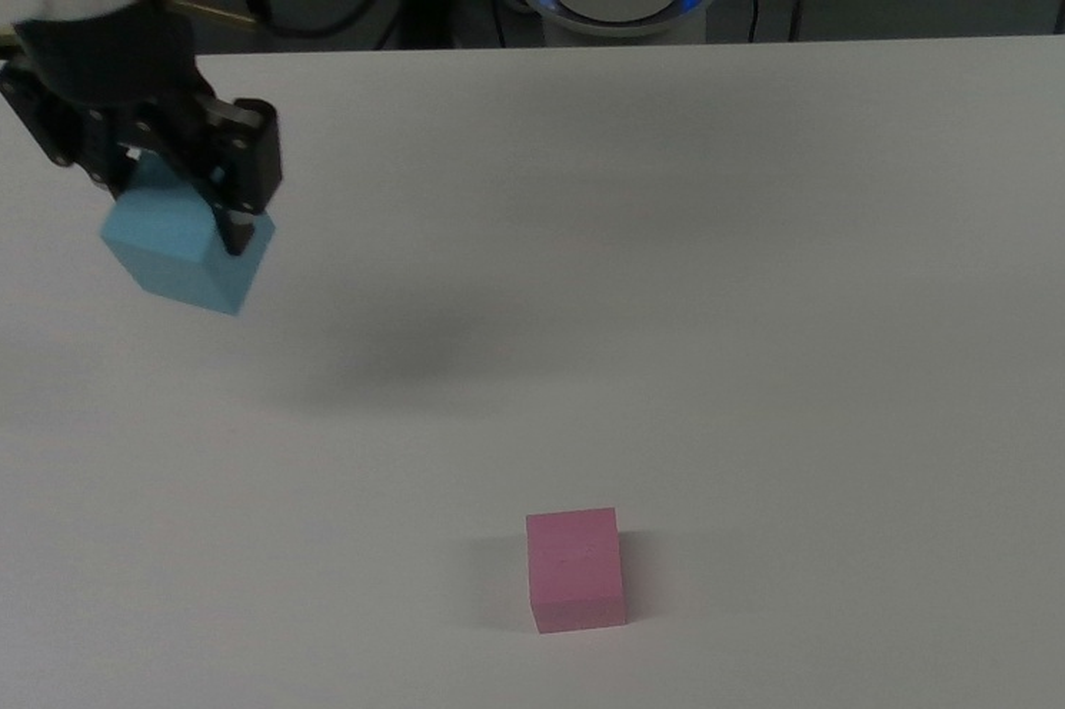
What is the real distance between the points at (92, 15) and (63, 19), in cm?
1.2
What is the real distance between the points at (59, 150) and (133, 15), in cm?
14.0
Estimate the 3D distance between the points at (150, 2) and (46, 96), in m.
0.105
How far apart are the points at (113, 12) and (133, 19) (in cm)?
1.0
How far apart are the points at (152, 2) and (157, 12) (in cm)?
0.6
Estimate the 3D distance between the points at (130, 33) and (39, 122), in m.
0.123
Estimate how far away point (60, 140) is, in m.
0.664
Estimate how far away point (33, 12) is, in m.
0.535
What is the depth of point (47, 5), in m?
0.534
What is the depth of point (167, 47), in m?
0.588
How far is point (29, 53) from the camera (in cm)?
57.6
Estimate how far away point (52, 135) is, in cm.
65.8
